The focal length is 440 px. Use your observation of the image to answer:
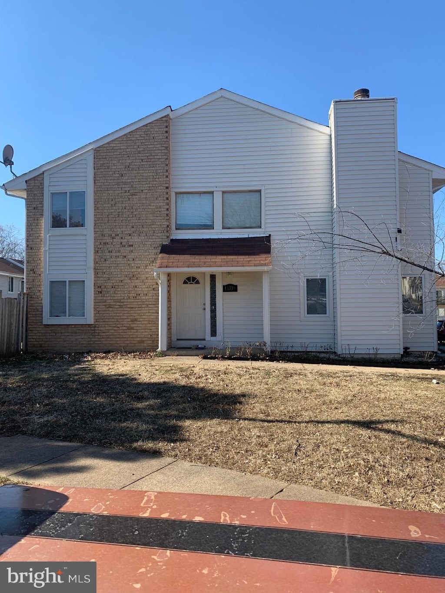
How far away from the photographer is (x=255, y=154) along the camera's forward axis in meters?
13.6

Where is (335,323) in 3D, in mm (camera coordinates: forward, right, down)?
(12898, 3320, 790)

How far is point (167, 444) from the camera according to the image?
17.1 ft

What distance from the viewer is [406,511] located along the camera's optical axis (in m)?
3.62

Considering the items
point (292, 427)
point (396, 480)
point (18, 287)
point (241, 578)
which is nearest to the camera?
point (241, 578)

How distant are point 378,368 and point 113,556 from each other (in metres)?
8.74

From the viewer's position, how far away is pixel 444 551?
9.68ft

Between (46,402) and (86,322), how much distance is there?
263 inches

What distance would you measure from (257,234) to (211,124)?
3794mm

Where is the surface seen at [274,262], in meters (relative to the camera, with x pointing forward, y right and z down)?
(13.40, 1.58, -1.05)

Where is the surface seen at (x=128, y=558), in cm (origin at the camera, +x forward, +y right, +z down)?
(287, -61, 171)

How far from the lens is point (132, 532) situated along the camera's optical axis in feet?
10.5

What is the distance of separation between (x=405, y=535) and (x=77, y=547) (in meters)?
2.31

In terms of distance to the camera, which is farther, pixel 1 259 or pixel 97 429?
pixel 1 259

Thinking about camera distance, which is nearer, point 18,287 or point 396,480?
point 396,480

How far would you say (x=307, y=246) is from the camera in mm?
13312

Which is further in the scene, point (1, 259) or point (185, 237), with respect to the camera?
point (1, 259)

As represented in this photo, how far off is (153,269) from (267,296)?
11.4ft

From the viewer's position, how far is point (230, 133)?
13.7 metres

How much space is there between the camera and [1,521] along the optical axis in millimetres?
3361

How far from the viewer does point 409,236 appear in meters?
12.9

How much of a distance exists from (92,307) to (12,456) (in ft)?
29.2

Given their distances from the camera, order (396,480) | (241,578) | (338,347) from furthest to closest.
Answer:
(338,347) > (396,480) > (241,578)
